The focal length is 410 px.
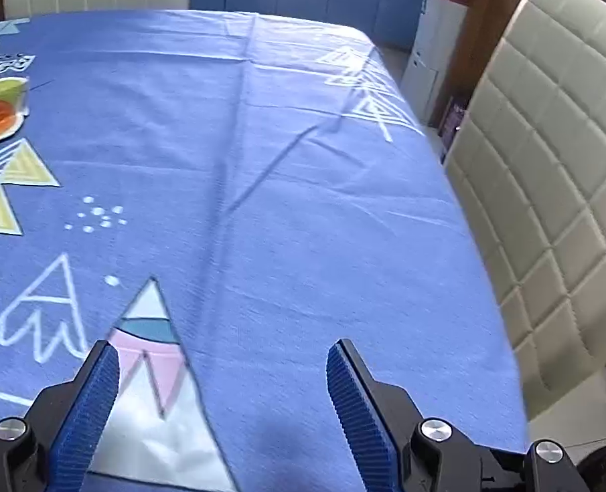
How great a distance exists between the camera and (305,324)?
0.200m

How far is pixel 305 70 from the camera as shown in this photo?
40.2 cm

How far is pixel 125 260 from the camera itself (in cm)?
20.3

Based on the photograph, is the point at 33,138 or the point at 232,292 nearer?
the point at 232,292

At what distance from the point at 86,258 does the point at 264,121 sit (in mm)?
180

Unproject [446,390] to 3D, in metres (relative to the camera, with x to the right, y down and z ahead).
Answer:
(0.074, 0.070, 0.189)

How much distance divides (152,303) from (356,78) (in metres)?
0.327

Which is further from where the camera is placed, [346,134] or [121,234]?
[346,134]

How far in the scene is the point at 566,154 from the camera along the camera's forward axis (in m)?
0.367

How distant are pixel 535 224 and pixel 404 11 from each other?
2.893 metres

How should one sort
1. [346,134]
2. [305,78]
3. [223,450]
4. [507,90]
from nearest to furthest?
[223,450]
[346,134]
[305,78]
[507,90]

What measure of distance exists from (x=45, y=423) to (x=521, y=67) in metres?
0.552

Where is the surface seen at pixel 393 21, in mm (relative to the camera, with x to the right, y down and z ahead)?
(749, -1661, 2738)

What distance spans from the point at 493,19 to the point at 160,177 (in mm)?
1842

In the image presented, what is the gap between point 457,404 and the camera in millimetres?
185

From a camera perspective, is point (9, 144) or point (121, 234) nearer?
point (121, 234)

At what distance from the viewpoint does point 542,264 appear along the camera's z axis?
38.9cm

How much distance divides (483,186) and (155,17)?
49.2 centimetres

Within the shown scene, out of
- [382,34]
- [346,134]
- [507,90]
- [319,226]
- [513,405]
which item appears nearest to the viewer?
[513,405]

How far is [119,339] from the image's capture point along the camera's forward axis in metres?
0.172

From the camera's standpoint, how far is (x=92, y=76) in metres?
0.337

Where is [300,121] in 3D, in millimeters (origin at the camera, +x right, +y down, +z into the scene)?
(1, -101, 327)

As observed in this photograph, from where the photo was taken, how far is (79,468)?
0.069 meters
